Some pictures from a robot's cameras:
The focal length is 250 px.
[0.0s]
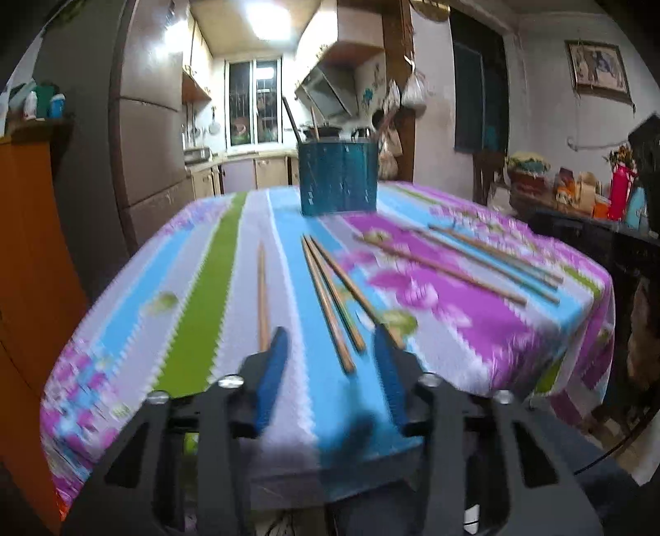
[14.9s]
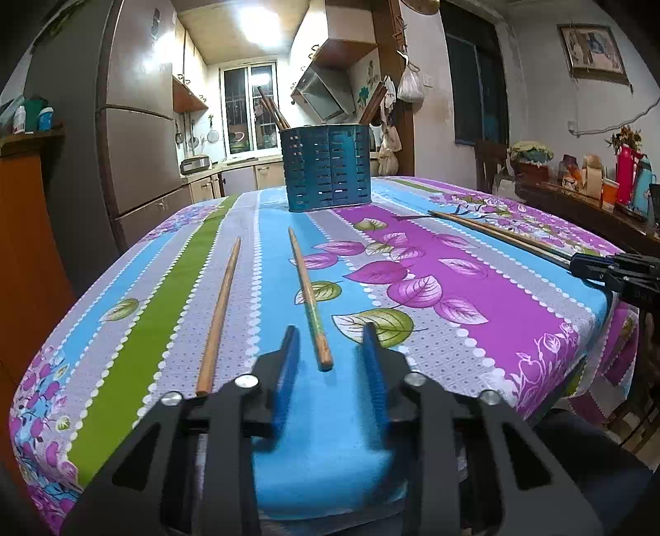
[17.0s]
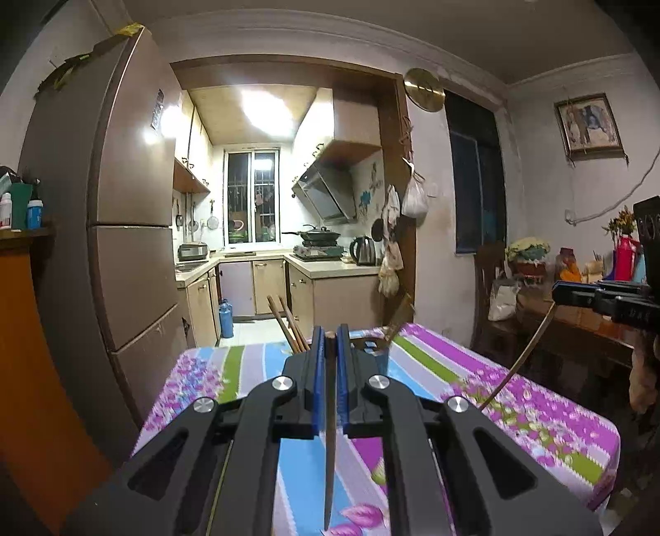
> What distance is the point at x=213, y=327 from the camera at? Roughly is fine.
209 centimeters.
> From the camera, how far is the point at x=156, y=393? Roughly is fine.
64 centimeters.
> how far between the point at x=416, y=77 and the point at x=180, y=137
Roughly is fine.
180 centimeters.
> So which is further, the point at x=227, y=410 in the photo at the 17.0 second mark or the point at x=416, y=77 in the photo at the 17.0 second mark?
The point at x=416, y=77 in the photo at the 17.0 second mark.
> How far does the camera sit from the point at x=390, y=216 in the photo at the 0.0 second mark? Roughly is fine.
46 centimeters.
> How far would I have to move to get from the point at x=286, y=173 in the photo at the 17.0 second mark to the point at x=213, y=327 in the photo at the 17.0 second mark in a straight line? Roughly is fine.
228 centimeters.
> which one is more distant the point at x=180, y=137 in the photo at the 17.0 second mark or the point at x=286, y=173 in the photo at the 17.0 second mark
The point at x=286, y=173 in the photo at the 17.0 second mark.
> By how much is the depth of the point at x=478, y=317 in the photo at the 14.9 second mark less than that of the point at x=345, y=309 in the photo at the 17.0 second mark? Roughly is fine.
157 centimeters.
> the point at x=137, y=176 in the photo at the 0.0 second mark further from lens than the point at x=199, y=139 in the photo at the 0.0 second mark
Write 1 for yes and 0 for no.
0
